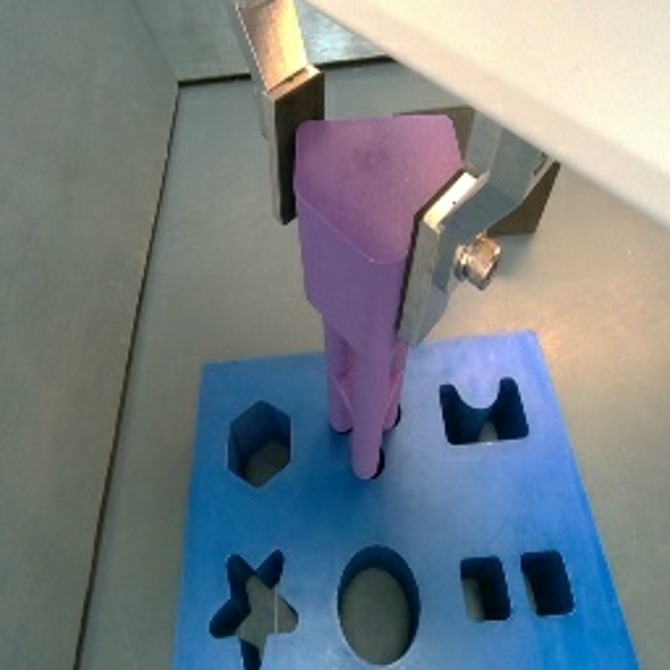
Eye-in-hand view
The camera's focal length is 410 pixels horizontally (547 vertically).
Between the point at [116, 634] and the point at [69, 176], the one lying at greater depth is the point at [69, 176].
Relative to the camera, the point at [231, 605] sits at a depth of 0.223 metres.
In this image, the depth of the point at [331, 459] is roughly 0.246 metres.
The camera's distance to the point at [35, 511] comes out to 0.253 metres.
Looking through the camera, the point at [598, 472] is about 0.282 metres away.
